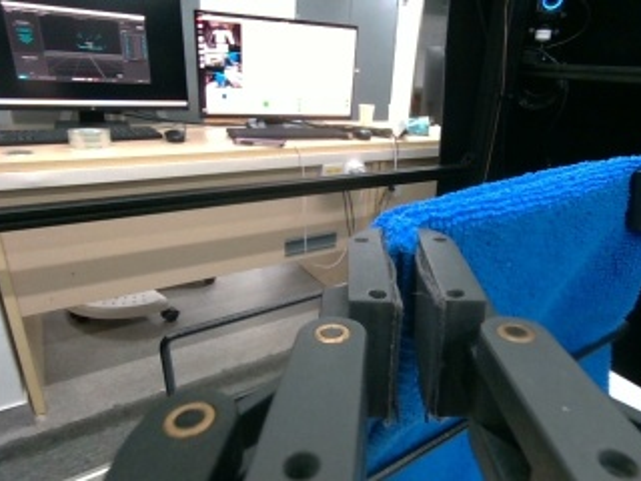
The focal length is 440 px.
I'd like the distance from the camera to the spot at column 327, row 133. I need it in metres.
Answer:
Around 1.7 meters.
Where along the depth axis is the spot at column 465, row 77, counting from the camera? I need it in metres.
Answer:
Around 1.3 meters.
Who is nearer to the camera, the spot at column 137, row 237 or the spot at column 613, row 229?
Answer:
The spot at column 613, row 229.
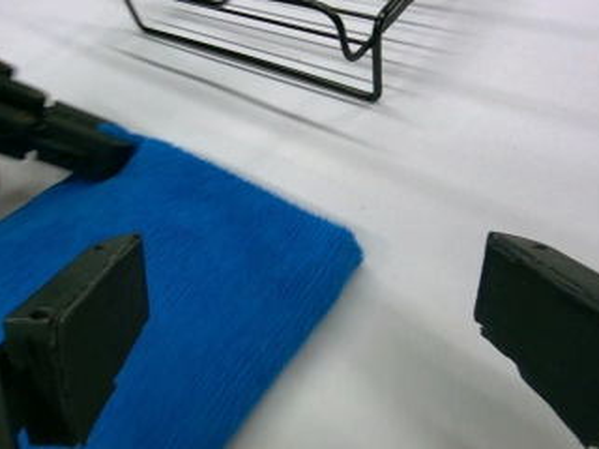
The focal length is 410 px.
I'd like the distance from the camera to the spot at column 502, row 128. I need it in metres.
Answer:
Around 0.2 meters.
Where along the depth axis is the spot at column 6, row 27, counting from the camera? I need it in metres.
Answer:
Around 0.3 meters.
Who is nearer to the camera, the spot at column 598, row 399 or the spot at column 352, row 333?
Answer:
The spot at column 598, row 399.
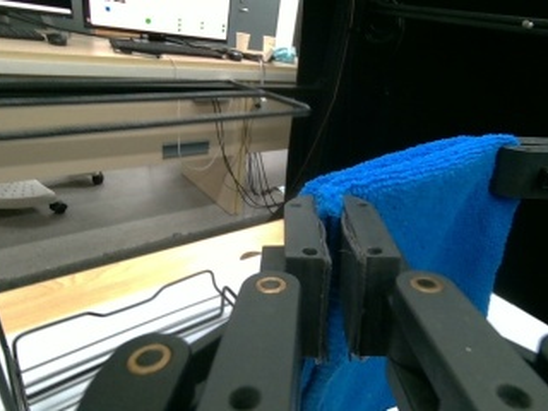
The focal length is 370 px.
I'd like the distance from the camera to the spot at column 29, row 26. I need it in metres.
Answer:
Around 1.5 meters.
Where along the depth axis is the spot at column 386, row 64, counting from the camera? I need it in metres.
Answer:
Around 1.5 meters.
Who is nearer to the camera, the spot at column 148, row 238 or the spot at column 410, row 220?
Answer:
The spot at column 410, row 220.
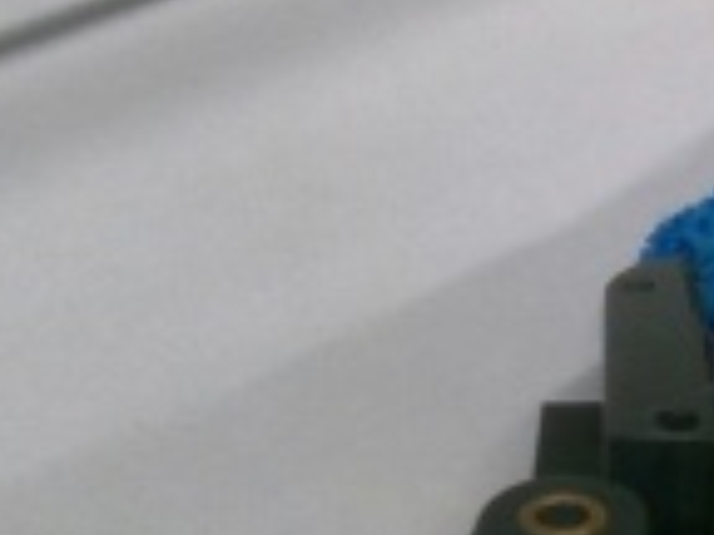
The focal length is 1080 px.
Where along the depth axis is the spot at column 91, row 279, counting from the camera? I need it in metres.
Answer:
Around 0.1 meters.
